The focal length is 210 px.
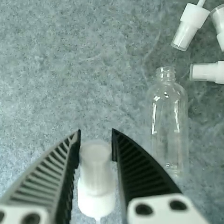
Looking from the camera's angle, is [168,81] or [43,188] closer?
[43,188]

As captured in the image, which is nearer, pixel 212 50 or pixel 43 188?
pixel 43 188

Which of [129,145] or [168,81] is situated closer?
[129,145]

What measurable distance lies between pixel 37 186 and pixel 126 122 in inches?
6.27

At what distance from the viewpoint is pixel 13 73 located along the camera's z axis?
0.266 m

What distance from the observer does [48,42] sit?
25.6 centimetres

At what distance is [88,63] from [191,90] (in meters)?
0.118

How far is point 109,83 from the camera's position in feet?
0.794

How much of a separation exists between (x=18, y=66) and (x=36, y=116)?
6.6 centimetres

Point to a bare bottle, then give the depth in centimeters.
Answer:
[167, 121], 22.8 centimeters

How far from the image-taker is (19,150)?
0.878 ft

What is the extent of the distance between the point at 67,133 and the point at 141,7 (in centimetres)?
16.4

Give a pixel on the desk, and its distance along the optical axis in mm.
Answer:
[29, 70], 262 mm

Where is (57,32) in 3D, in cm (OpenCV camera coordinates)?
(-6.5, -9.5, 25.4)

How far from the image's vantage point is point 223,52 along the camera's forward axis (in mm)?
219

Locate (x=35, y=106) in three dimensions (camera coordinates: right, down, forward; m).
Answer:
(-0.095, -0.007, 0.261)

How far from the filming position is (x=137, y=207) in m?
0.075

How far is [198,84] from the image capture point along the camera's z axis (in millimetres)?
225

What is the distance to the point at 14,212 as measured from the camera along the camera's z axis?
72 mm
